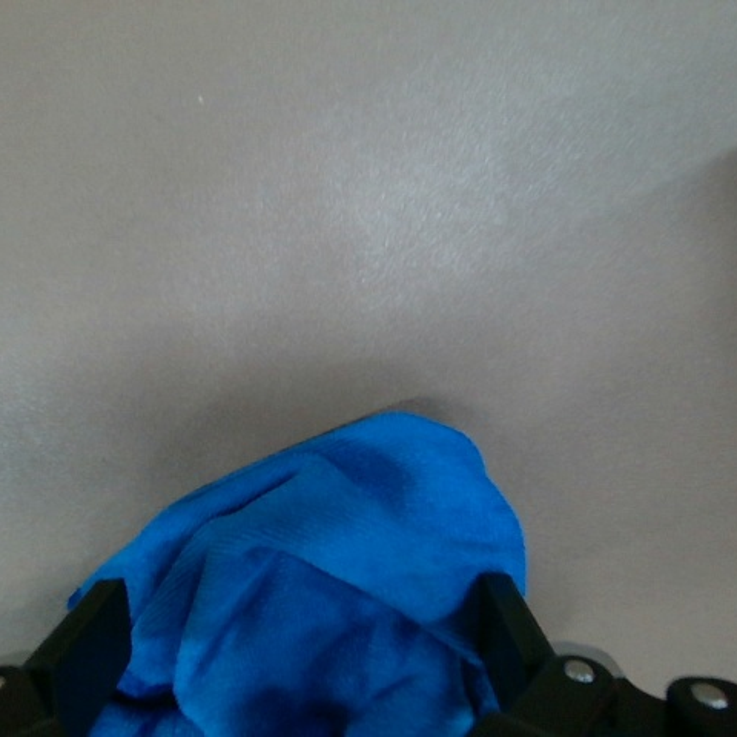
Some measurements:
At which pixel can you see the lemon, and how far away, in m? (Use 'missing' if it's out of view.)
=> missing
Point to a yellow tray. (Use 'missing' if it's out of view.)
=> missing
